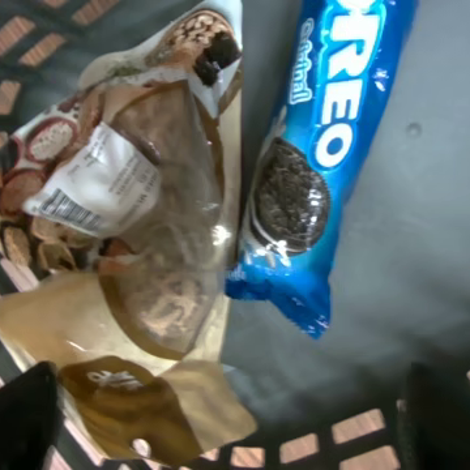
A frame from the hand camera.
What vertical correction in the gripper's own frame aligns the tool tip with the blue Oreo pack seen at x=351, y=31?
7.2 cm up
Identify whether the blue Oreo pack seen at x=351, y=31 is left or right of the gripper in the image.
Right
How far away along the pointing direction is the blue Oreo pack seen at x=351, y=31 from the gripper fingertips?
Around 10.1 cm
